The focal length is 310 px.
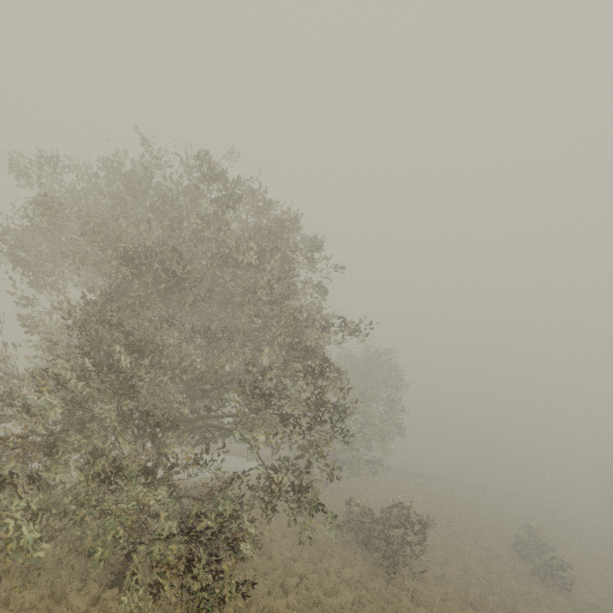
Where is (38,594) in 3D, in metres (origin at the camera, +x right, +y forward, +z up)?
(-8.20, 9.38, -8.81)

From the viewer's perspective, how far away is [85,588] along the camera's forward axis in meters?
10.1

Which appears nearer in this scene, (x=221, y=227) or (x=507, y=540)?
(x=221, y=227)

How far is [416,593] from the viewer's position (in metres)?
15.1

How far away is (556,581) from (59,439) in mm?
31468

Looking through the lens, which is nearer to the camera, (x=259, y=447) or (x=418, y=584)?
(x=259, y=447)

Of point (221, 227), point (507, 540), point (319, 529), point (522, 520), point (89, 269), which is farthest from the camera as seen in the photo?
point (522, 520)

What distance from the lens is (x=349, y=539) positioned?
19.0m

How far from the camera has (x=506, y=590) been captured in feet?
63.8

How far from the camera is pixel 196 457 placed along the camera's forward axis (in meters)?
9.09

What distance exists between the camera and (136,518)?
25.7 feet

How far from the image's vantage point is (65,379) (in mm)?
7953

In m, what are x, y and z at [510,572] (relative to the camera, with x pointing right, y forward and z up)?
(14.37, 21.53, -18.67)

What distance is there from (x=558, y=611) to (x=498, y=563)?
4389mm

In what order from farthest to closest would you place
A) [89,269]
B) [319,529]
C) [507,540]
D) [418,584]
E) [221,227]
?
[507,540], [319,529], [418,584], [89,269], [221,227]

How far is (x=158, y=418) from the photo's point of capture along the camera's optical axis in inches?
423

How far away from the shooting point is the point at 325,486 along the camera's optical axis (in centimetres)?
2753

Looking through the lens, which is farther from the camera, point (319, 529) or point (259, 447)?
point (319, 529)
